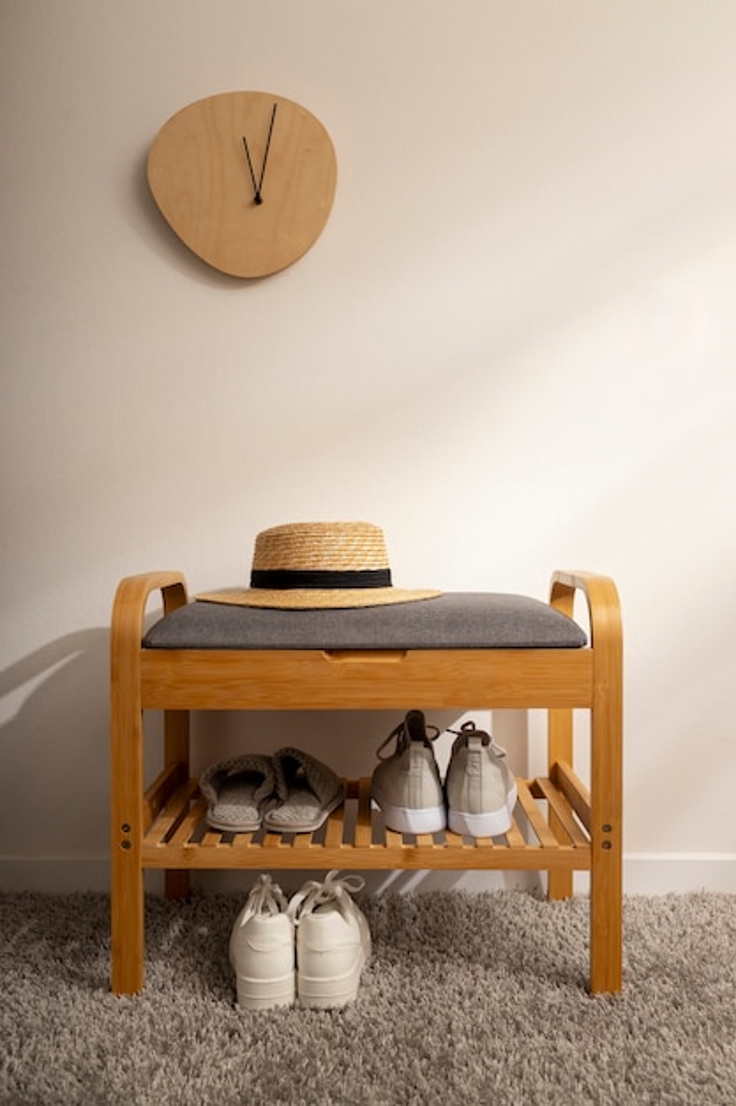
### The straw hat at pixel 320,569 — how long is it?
Approximately 0.31 m.

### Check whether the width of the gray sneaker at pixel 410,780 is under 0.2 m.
yes

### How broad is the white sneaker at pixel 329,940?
Close to 0.09 m.

